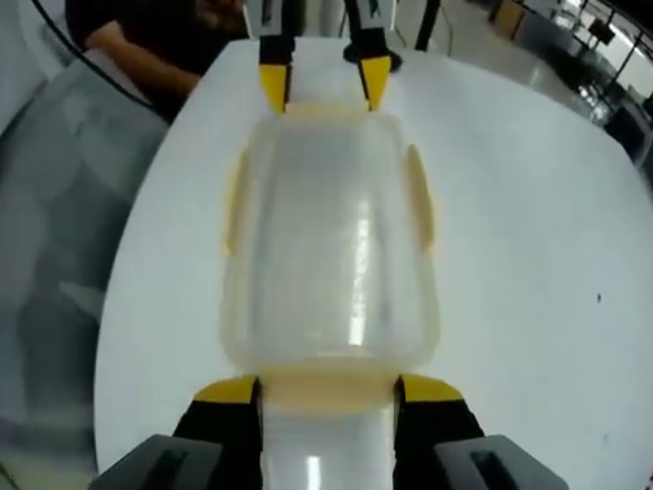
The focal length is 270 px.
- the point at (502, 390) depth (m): 0.186
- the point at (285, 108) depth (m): 0.188
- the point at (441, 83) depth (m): 0.375
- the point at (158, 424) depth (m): 0.162
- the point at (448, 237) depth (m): 0.248
